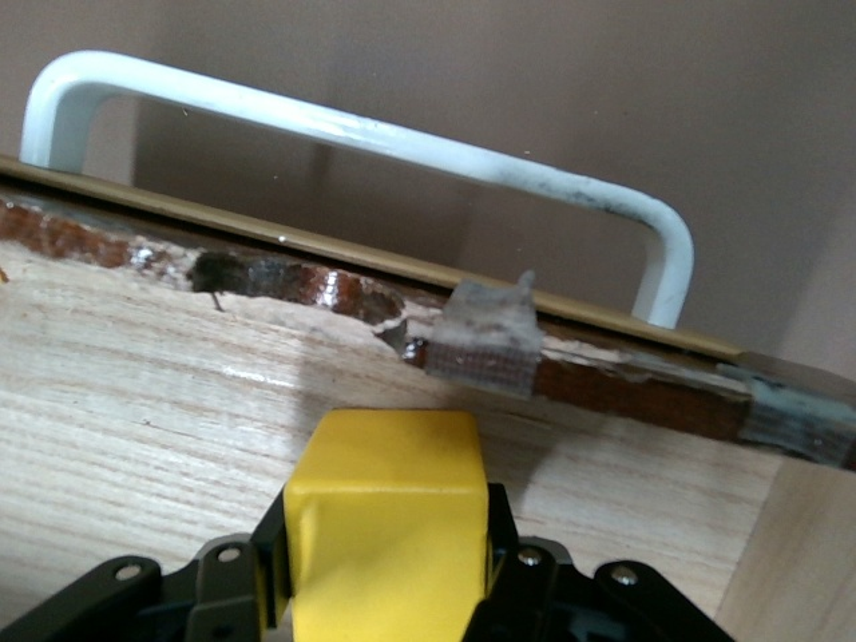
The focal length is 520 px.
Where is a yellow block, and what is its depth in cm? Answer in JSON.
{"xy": [388, 487], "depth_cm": 12.8}
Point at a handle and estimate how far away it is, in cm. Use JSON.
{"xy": [67, 94], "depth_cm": 12.3}
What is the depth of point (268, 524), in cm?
13.0
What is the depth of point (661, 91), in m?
0.25
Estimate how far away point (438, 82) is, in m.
0.25
